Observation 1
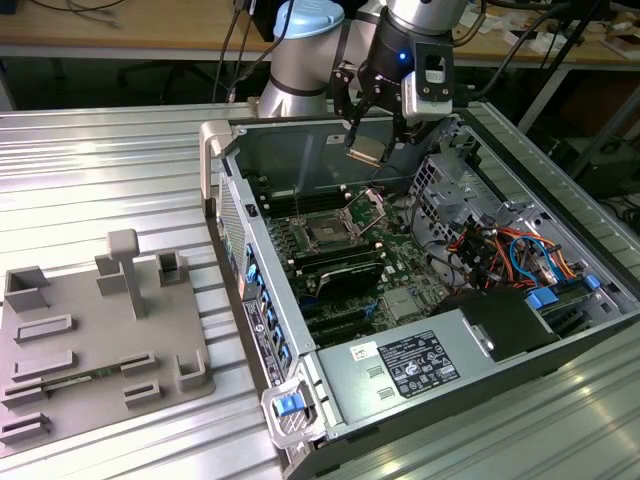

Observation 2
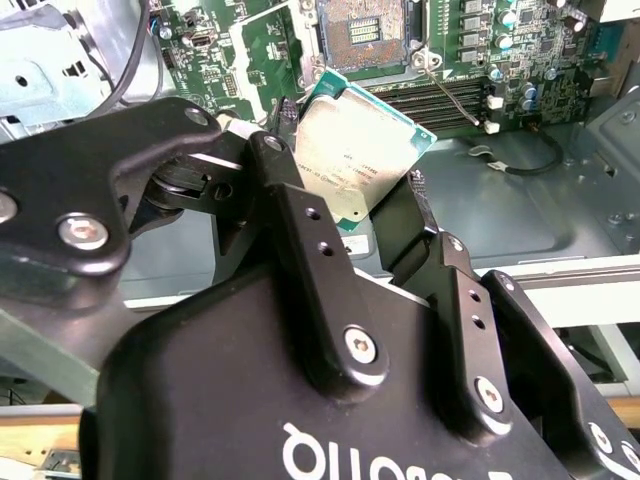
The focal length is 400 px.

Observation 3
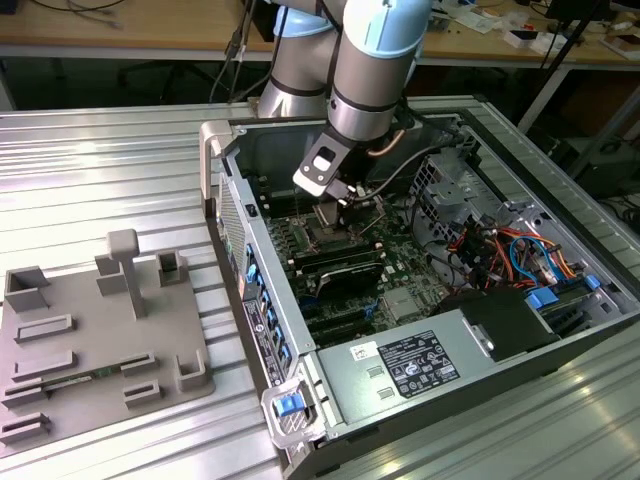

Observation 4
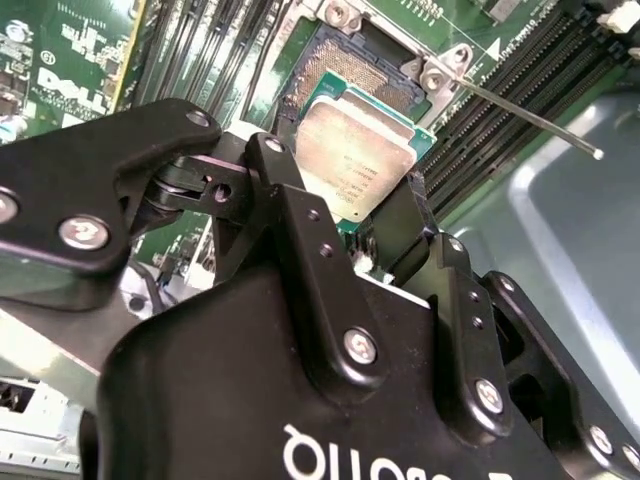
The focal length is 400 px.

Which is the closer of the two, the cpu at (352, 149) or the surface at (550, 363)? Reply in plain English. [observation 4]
The nearer to the camera, of the cpu at (352, 149) and the surface at (550, 363), is the surface at (550, 363).
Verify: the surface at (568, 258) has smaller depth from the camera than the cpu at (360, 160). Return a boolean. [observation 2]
false
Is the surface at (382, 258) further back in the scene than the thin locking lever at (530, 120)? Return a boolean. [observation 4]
true
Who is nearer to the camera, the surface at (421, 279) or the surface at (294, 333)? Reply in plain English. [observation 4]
Between the surface at (421, 279) and the surface at (294, 333), the one more in the foreground is the surface at (294, 333).
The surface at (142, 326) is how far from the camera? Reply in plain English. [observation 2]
The camera sees the surface at (142, 326) at a depth of 6.3 cm.
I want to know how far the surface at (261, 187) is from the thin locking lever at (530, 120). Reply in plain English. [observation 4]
The vector from the surface at (261, 187) to the thin locking lever at (530, 120) has a length of 8.6 cm.
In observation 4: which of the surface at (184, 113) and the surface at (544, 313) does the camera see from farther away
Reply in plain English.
Of the surface at (184, 113) and the surface at (544, 313), the more distant from the viewpoint is the surface at (544, 313).
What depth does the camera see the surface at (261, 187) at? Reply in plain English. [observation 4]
The surface at (261, 187) has a depth from the camera of 10.3 cm.
